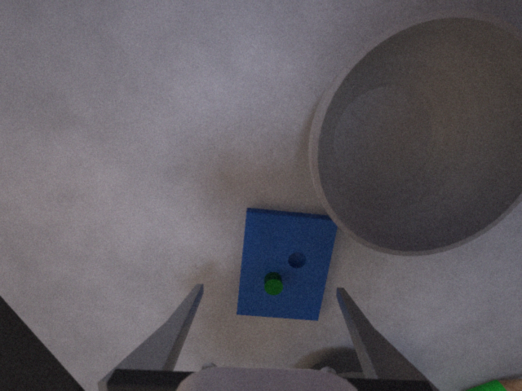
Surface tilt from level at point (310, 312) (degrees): 0
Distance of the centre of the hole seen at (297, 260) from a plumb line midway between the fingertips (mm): 25
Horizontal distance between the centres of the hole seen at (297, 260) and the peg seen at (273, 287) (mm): 24
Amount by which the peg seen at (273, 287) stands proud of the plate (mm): 9
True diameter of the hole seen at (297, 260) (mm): 13
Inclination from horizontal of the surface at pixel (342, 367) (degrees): 73
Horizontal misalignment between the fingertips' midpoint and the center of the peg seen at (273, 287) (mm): 28
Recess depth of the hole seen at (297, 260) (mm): 7
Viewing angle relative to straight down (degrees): 17
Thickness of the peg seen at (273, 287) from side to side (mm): 13
